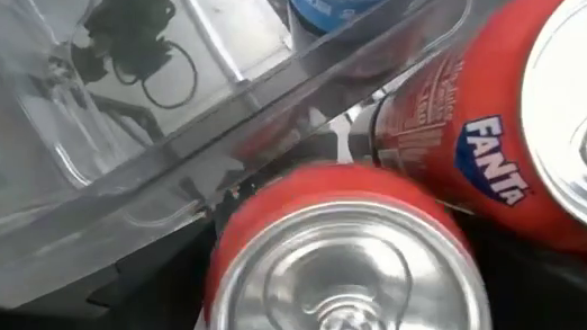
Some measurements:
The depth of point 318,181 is 0.079 m.
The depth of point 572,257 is 0.076 m.
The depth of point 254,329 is 0.071 m.
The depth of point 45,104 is 0.206 m.
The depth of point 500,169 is 0.075 m.
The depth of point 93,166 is 0.204 m.
